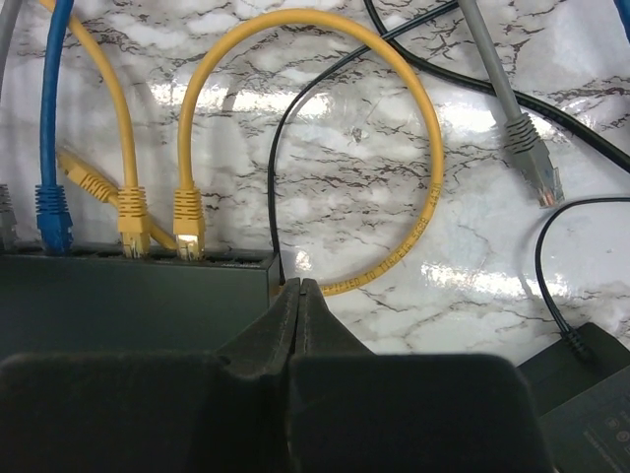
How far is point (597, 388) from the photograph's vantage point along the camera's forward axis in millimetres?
164

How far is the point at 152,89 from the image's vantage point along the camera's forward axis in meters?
0.193

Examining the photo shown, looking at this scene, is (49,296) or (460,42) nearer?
(460,42)

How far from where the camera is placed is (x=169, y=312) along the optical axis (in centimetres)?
18.5

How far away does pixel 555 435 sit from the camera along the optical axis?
0.562 ft

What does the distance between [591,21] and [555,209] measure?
8.1cm

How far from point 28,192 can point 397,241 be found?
207 millimetres

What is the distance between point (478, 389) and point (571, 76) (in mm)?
188

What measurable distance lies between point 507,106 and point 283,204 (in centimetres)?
11.2

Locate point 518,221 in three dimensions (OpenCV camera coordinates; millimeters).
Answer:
(97, -8, 186)

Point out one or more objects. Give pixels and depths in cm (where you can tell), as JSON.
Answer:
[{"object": "thin black cord", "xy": [273, 197]}, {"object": "loose grey plug", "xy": [537, 168], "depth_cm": 16.5}]

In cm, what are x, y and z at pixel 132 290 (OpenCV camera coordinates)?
(-8.9, 2.5, 18.5)

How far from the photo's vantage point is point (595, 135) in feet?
0.548

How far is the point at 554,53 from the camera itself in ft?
0.547

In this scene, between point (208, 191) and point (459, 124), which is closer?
point (459, 124)

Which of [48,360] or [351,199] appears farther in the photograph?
[351,199]

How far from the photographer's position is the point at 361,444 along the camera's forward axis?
2.9 centimetres

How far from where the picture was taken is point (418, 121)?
0.593 ft
